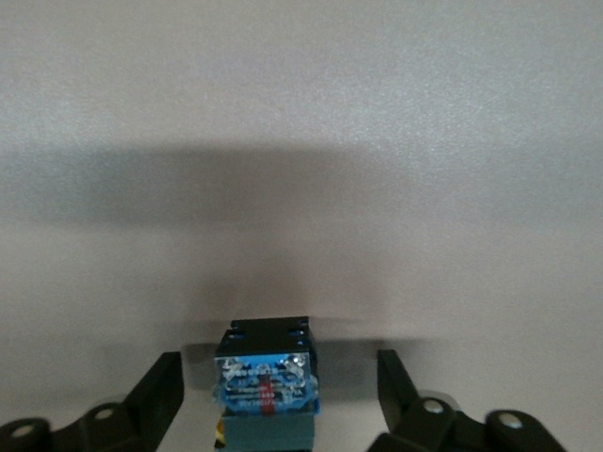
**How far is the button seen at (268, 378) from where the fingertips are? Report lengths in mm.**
42

